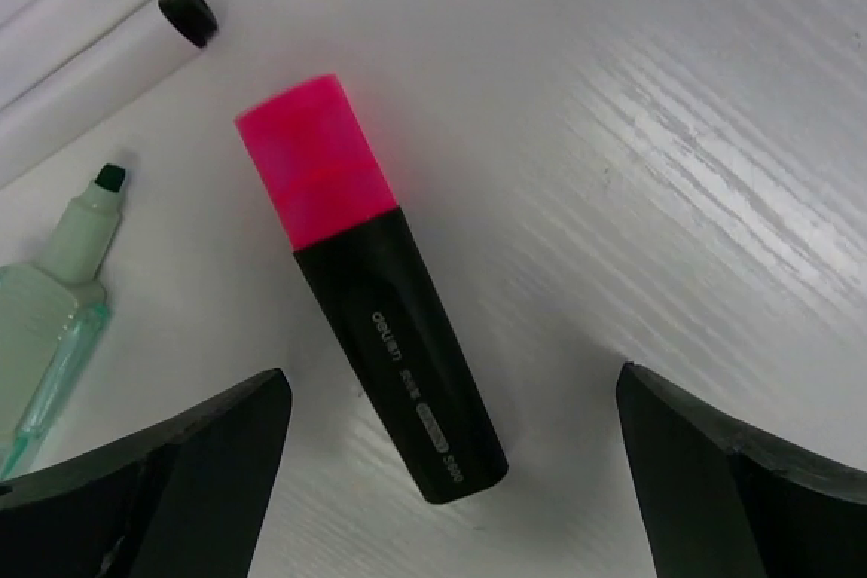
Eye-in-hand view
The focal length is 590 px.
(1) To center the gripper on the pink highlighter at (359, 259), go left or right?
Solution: left
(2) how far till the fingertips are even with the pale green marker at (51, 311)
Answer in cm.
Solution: 1.1
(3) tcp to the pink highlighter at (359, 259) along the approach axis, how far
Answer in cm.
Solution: 1.2
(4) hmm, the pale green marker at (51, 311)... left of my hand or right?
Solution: left
